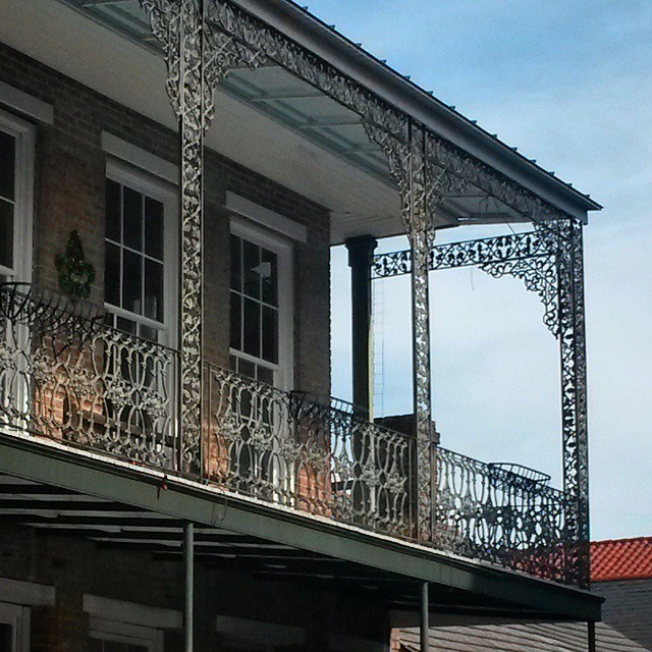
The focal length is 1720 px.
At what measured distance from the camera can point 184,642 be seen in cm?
1116

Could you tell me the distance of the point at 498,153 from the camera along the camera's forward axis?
15.4 metres

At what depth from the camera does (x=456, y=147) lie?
14836 mm

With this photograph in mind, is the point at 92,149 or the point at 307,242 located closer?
the point at 92,149

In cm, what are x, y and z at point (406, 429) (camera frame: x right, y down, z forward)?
(76, 96, 1609)

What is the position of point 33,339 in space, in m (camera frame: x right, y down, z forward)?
(-2.20, 0.10, 12.98)

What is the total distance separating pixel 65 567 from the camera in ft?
43.3

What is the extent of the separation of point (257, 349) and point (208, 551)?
262 centimetres

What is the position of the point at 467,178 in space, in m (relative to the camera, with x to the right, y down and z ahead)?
(1.22, -1.27, 14.94)

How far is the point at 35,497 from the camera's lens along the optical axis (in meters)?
11.6

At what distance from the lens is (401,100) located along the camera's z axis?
14000 mm

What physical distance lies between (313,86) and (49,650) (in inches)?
184

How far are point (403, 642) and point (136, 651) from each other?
4.27 meters

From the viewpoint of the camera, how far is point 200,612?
14.6m

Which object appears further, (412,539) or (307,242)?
(307,242)

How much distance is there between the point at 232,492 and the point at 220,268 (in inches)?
144

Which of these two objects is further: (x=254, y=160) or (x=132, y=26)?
(x=254, y=160)

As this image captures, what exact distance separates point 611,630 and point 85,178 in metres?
13.8

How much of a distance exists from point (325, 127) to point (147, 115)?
1585mm

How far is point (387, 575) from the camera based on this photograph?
14.2 metres

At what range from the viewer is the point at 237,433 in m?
12.2
